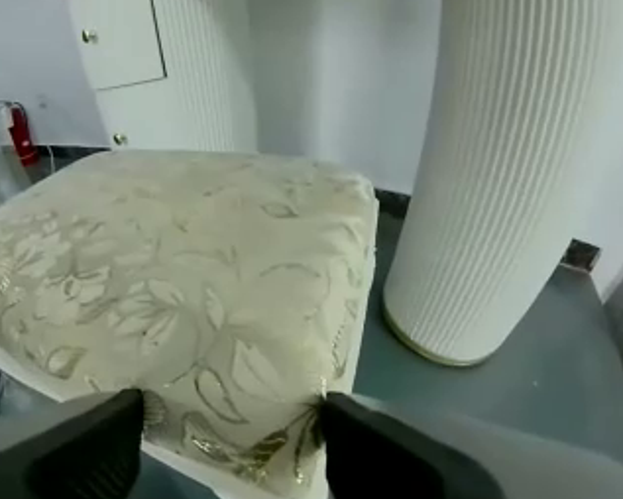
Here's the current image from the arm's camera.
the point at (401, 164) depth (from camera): 80.0 centimeters
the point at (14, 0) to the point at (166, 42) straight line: 154.5 centimeters
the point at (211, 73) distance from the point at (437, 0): 48.0 centimeters
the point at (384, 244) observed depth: 86.3 centimeters
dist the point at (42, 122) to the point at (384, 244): 196.6 centimeters
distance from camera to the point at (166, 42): 41.7 centimeters
